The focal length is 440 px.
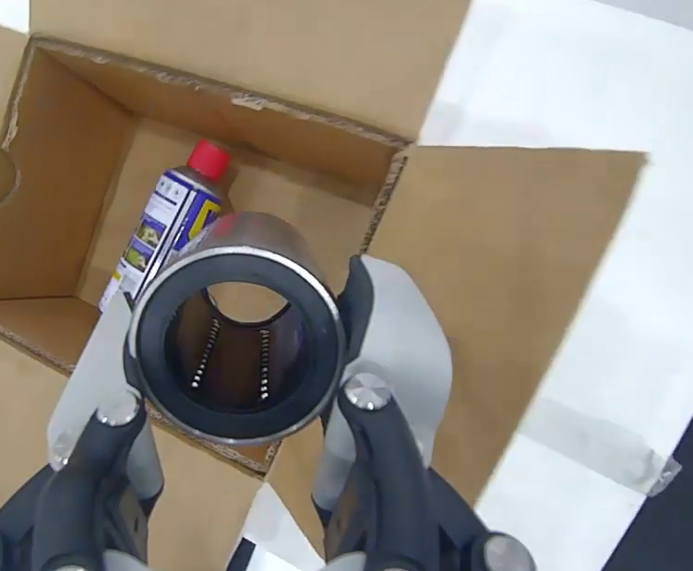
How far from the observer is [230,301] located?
433 mm

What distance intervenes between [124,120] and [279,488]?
1.276 feet

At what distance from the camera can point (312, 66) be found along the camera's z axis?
0.266 m

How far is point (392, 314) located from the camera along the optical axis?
0.095 metres

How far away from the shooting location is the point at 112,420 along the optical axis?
0.077 meters

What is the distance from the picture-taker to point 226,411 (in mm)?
100

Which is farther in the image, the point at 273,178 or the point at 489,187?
the point at 273,178

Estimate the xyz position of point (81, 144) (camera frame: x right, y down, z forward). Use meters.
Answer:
(-0.252, -0.137, 0.380)

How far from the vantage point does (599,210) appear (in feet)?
0.600

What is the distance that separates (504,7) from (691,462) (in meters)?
0.981

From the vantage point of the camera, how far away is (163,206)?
377 mm

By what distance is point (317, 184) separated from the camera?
430 mm

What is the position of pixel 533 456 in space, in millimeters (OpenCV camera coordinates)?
(165, 153, 422)

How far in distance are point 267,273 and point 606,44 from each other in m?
0.453

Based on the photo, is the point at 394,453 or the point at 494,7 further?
the point at 494,7

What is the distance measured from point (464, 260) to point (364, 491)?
165mm

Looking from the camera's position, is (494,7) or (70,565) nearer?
(70,565)

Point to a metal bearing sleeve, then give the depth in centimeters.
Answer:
(267, 248), 9.4 centimeters
